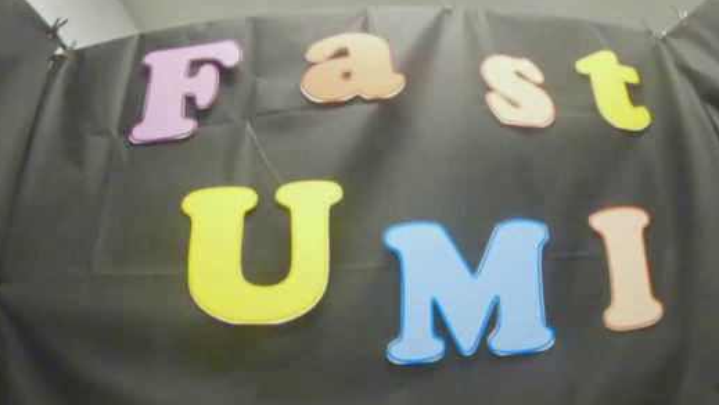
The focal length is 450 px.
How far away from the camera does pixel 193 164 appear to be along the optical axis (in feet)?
3.225

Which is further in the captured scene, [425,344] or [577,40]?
[577,40]

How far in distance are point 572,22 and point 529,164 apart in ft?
2.180

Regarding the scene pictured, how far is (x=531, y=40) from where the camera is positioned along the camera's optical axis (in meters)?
1.160

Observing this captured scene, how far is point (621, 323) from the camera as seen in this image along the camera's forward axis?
0.864m

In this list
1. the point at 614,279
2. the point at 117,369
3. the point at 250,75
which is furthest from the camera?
the point at 250,75

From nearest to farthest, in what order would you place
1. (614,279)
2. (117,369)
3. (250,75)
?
(117,369) → (614,279) → (250,75)

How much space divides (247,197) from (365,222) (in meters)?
0.265

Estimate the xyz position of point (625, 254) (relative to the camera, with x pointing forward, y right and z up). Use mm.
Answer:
(928, 649, -116)

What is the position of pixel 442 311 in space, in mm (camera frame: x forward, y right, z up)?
(873, 175, -248)

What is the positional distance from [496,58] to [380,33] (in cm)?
32.4

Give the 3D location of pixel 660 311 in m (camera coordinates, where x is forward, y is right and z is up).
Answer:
(0.876, 0.753, -0.264)

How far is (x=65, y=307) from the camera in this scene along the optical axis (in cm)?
82.6

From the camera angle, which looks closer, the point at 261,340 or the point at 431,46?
the point at 261,340

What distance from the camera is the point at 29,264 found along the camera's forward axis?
853mm

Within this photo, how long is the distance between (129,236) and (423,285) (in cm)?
66.5

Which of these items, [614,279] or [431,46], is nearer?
[614,279]

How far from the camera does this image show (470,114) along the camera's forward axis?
3.460ft

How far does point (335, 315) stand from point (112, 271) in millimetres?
519

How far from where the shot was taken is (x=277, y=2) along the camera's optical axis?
2.313 metres

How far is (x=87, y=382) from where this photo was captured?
771mm

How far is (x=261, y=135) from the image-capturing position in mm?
1019

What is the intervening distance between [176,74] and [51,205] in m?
0.523
